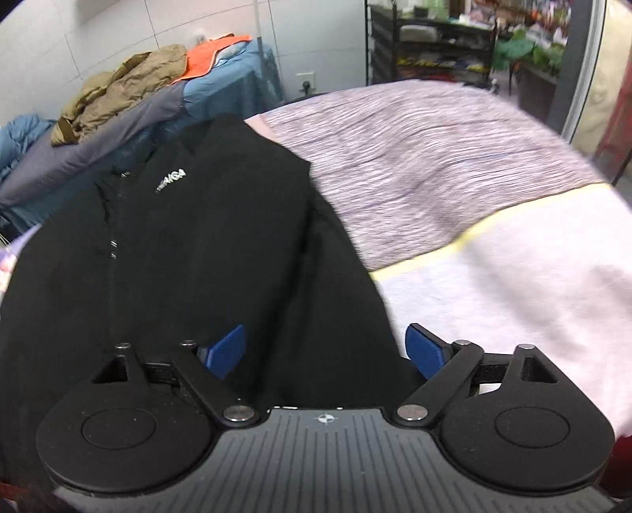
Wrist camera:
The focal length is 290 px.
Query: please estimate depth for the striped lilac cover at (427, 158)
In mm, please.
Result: The depth is 325 mm.
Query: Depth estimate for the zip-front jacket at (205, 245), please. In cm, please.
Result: About 28.9 cm from the camera.
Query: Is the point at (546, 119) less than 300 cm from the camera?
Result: yes
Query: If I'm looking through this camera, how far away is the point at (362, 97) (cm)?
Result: Roughly 45.1 cm.
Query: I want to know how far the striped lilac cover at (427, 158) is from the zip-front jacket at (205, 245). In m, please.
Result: Around 0.273 m, point to point.
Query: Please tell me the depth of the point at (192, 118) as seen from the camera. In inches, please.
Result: Looks like 28.4 in.
